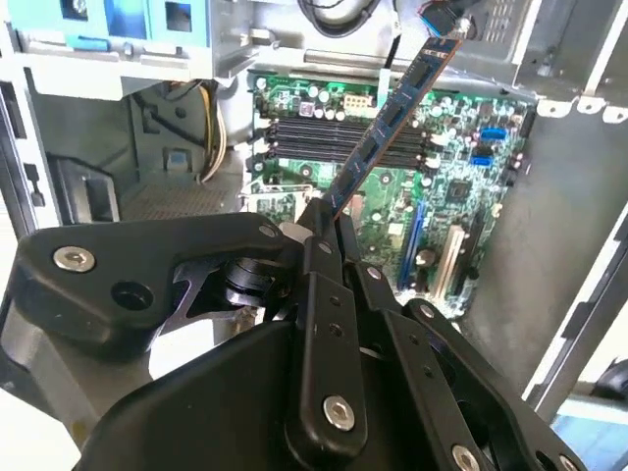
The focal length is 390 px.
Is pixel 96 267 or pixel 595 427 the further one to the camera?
pixel 595 427

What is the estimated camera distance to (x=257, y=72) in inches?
12.70

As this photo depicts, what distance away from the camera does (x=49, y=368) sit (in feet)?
0.213

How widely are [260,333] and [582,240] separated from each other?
11.08 inches

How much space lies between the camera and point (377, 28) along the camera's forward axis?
1.037ft

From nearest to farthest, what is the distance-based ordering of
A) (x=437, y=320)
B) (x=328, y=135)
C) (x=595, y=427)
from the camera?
(x=437, y=320)
(x=328, y=135)
(x=595, y=427)

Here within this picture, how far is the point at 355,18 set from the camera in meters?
0.309

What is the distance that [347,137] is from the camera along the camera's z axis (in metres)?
0.338

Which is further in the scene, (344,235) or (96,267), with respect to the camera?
(344,235)

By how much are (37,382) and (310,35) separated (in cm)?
31.7

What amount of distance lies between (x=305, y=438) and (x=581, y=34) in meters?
0.363

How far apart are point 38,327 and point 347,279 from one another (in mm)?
79

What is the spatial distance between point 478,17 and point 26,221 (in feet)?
0.958

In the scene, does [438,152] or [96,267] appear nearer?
[96,267]

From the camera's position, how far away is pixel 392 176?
1.191ft

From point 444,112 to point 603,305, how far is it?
19.0 cm

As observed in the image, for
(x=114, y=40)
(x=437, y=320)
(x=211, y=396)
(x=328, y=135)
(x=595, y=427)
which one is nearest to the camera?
(x=211, y=396)

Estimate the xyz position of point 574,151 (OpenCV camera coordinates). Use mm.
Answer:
(197, -63, 289)

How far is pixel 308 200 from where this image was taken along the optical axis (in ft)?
1.204

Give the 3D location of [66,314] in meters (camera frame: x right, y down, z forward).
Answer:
(-0.040, 0.013, 0.063)

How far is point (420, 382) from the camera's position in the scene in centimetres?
7.6

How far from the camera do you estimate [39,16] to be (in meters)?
0.162

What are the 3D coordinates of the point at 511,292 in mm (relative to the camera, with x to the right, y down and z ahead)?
(186, 54, 361)
